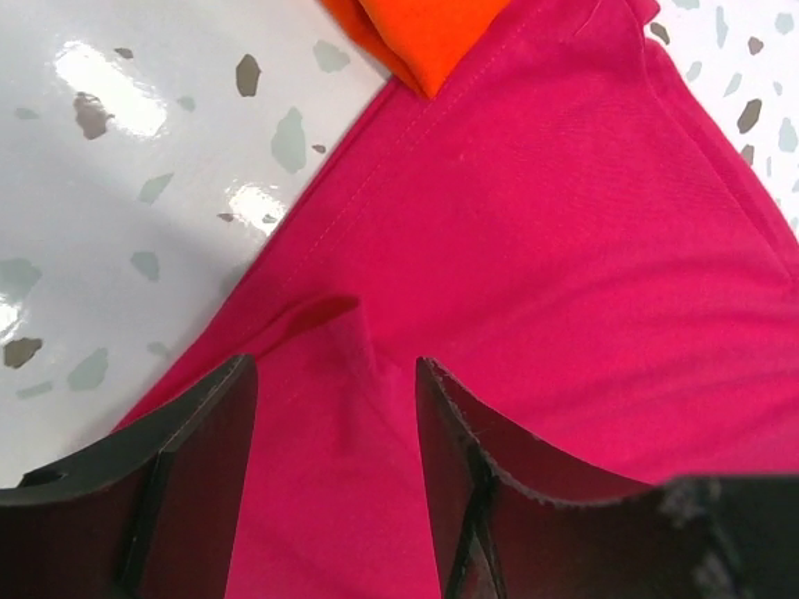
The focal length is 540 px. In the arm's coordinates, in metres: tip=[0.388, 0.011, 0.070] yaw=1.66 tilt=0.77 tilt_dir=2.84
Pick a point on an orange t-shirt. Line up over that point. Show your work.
Orange t-shirt: at (418, 3)
Spot straight below the gripper: (289, 326)
Error right in the image ≈ 0.039 m
Error up in the image ≈ 0.109 m
Image right, in the arm's axes = (cos(yaw), sin(yaw)) = (cos(1.66), sin(1.66)) = (-0.089, 0.996)
Image up, in the arm's axes = (-sin(yaw), cos(yaw)) = (-0.996, -0.089)
Move = error right × image right + error up × image up = 0.039 × (-0.089, 0.996) + 0.109 × (-0.996, -0.089) = (-0.112, 0.029) m
New position = tip + move = (0.388, 0.011) + (-0.112, 0.029) = (0.276, 0.040) m
Distance to move = √((-0.112)² + 0.029²) = 0.116 m
Lined up to begin with (within 0.02 m)? 0.116 ≥ 0.02, so no
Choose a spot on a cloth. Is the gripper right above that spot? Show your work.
Cloth: at (551, 229)
Spot straight below the gripper: (289, 326)
Error right in the image ≈ 0.119 m
Error up in the image ≈ 0.033 m
Image right, in the arm's axes = (cos(yaw), sin(yaw)) = (cos(1.66), sin(1.66)) = (-0.089, 0.996)
Image up, in the arm's axes = (-sin(yaw), cos(yaw)) = (-0.996, -0.089)
Move = error right × image right + error up × image up = 0.119 × (-0.089, 0.996) + 0.033 × (-0.996, -0.089) = (-0.043, 0.116) m
New position = tip + move = (0.388, 0.011) + (-0.043, 0.116) = (0.345, 0.127) m
Distance to move = √((-0.043)² + 0.116²) = 0.124 m
Lined up (within 0.02 m)? 0.124 ≥ 0.02, so no
